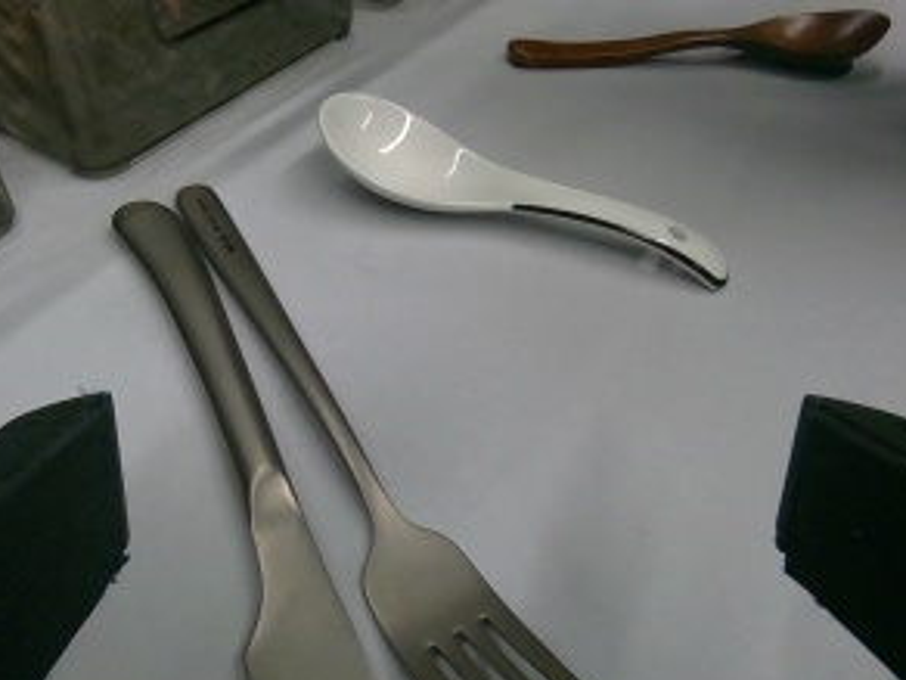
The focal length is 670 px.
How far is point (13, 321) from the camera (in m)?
0.17
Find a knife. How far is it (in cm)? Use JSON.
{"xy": [262, 544], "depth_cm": 13.7}
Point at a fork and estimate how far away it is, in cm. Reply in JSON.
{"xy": [417, 585], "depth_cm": 13.4}
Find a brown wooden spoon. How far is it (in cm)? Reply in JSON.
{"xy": [727, 38], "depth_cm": 30.1}
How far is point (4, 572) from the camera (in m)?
0.06
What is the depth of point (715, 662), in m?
0.13
